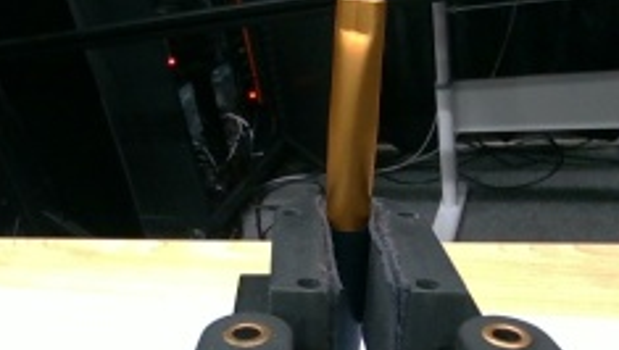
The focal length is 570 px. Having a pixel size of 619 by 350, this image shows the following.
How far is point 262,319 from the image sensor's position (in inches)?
2.77

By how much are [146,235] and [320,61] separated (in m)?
0.688

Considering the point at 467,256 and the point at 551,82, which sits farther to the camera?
the point at 551,82

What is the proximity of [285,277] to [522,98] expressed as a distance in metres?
1.563

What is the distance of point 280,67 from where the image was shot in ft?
6.173

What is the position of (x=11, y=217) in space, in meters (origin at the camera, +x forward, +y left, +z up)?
(1.479, 0.788, -0.112)

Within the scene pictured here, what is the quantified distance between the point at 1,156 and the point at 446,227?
1185 mm

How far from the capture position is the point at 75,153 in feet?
4.684

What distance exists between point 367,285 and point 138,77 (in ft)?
4.688

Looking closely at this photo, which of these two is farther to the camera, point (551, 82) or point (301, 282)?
point (551, 82)

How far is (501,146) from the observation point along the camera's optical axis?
200.5 centimetres

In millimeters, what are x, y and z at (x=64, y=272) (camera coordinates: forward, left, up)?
(475, 209, -83)

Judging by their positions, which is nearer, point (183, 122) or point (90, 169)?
point (90, 169)

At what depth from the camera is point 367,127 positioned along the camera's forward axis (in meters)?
0.097

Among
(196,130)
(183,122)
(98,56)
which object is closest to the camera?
(98,56)

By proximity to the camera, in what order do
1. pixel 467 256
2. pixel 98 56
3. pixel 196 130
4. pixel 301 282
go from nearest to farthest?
pixel 301 282 < pixel 467 256 < pixel 98 56 < pixel 196 130

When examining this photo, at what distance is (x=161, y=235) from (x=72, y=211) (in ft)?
0.816

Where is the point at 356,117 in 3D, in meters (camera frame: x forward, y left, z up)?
(0.097, -0.008, 0.009)

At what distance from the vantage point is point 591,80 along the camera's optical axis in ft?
4.784

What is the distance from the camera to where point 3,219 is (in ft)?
4.811

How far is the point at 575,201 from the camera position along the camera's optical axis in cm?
168.0

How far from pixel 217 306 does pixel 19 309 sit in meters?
0.159

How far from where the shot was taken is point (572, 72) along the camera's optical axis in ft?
4.823
